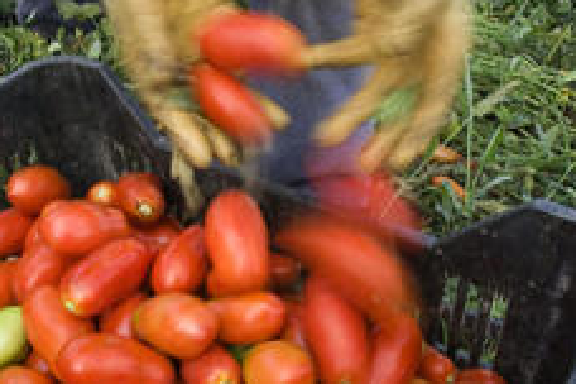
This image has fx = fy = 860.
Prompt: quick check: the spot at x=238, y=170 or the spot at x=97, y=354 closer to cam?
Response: spot at x=97, y=354

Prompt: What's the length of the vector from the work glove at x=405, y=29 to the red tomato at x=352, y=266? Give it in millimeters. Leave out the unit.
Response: 159

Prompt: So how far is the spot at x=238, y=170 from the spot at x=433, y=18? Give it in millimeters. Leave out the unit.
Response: 168

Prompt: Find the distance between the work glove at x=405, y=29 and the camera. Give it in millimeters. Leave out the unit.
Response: 564

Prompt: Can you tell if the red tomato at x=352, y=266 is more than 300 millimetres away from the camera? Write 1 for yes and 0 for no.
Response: 1

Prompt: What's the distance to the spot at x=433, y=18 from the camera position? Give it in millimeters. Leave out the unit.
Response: 575

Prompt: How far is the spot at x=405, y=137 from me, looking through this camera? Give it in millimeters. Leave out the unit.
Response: 599

